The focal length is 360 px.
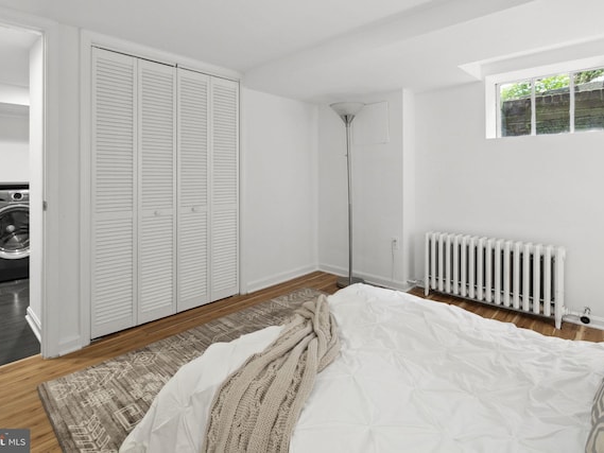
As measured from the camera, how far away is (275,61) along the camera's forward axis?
11.2 feet

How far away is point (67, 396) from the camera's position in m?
2.08

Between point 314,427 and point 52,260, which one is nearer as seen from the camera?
point 314,427

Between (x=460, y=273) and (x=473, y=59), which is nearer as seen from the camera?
(x=473, y=59)

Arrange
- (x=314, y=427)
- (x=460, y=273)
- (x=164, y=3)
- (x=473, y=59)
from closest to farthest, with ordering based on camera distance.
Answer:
(x=314, y=427), (x=164, y=3), (x=473, y=59), (x=460, y=273)

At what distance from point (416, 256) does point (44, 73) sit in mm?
3834

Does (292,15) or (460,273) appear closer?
(292,15)

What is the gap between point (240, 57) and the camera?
130 inches

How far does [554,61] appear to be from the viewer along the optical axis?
309 centimetres

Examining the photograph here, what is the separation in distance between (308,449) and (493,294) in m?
3.08

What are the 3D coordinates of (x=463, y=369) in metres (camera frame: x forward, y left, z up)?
(1.40, -0.63, -0.56)

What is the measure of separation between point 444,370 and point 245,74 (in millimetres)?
3388

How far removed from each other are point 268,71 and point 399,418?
3259mm

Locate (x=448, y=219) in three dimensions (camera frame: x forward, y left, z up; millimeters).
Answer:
(3881, -1584, 81)

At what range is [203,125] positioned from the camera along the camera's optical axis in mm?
3463

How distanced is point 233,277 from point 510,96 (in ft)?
11.1

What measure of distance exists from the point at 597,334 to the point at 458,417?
2633mm

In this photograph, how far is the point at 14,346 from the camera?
2.74 meters

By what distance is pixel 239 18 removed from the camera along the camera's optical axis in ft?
8.26

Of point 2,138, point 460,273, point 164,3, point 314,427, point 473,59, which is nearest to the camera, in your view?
point 314,427

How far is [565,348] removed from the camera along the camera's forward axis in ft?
5.04

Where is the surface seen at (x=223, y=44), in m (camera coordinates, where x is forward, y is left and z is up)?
(2.97, 0.66, 1.53)

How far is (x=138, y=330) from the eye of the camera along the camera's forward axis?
3022 mm
